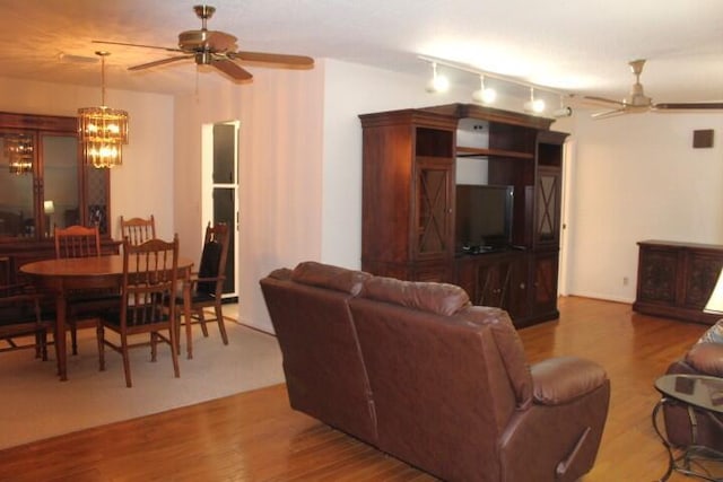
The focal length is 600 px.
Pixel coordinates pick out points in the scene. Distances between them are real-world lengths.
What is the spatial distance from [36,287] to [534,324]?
4.66 meters

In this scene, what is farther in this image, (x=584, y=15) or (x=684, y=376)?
(x=584, y=15)

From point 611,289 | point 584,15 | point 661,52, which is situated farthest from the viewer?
point 611,289

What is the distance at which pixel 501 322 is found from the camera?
2326 millimetres

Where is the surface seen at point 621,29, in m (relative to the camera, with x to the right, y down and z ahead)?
(1.77, -1.43, 4.06)

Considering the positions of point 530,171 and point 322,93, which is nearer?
point 322,93

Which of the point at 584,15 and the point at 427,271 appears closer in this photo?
the point at 584,15

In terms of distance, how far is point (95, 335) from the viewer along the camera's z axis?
220 inches

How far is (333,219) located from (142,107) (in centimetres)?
315

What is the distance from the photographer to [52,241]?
5.90 m

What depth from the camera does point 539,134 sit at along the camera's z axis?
6094 mm

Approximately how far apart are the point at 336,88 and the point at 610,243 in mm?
4493

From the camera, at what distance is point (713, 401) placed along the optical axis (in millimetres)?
2607

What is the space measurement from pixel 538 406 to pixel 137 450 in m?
2.10

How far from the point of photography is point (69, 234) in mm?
5289

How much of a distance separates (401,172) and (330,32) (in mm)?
1331

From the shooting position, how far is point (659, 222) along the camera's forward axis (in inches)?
287

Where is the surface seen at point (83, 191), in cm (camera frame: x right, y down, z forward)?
(-288, -51, 619)

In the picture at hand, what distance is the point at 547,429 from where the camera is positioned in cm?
253

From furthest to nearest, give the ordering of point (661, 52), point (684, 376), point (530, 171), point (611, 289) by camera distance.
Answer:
point (611, 289)
point (530, 171)
point (661, 52)
point (684, 376)

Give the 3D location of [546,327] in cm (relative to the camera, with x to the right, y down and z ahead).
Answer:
(192, 90, 622)

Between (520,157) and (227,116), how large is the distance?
3.05 metres

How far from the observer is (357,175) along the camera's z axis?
5367mm
